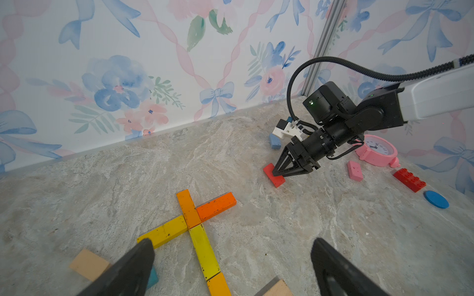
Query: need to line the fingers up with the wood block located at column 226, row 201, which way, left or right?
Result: left
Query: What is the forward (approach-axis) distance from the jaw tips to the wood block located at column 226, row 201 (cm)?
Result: 22.8 cm
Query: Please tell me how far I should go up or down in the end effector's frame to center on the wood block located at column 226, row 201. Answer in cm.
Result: 18.4 cm down
